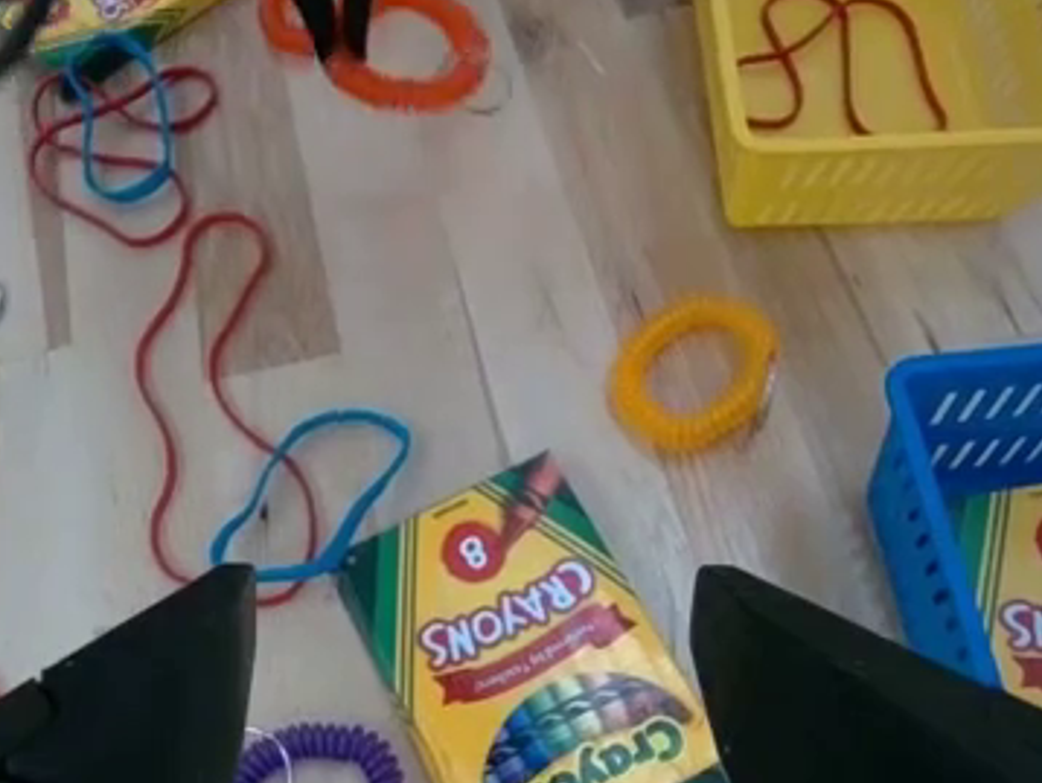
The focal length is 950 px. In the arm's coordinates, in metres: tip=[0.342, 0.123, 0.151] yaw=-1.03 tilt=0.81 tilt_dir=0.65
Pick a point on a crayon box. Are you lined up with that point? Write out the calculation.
Crayon box: at (537, 682)
Where the gripper would land if lowered straight down: (488, 761)
Gap right in the picture ~ 0.013 m
Gap up in the picture ~ 0.020 m
Picture right, in the arm's axes = (cos(yaw), sin(yaw)) = (cos(-1.03), sin(-1.03)) = (0.515, -0.857)
Picture up, in the arm's axes = (-sin(yaw), cos(yaw)) = (0.857, 0.515)
Move = gap right * picture right + gap up * picture up = 0.013 * (0.515, -0.857) + 0.020 * (0.857, 0.515) = (0.024, -0.001) m
Goal = tip + move = (0.342, 0.123) + (0.024, -0.001) = (0.366, 0.122) m
Distance to move = sqrt(0.024**2 + (-0.001)**2) = 0.024 m
Lined up (within 0.02 m)? 0.024 >= 0.02, so no
